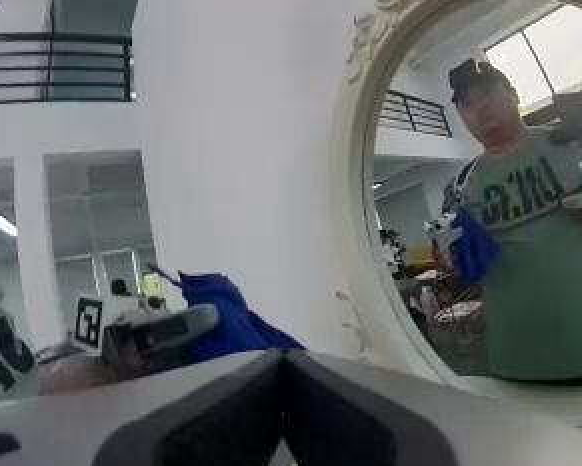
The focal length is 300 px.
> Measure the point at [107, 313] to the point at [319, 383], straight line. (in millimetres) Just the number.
273
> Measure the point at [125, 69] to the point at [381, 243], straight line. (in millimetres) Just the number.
2761
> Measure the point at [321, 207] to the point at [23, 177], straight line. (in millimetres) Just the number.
2096
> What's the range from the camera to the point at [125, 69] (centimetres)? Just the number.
220.6
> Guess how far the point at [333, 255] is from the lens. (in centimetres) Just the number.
54.0
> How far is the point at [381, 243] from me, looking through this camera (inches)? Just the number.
19.4
